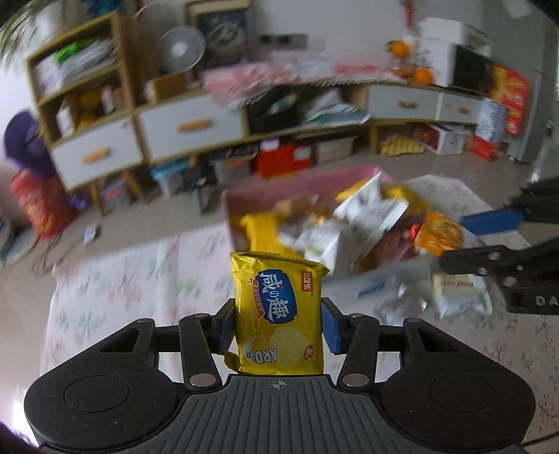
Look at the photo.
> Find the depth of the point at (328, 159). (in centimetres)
116.6 centimetres
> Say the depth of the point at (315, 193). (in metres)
0.398 metres
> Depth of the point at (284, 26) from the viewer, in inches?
34.8 inches
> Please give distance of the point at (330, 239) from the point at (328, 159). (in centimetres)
101.5 centimetres
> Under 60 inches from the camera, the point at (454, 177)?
Yes
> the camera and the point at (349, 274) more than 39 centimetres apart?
No
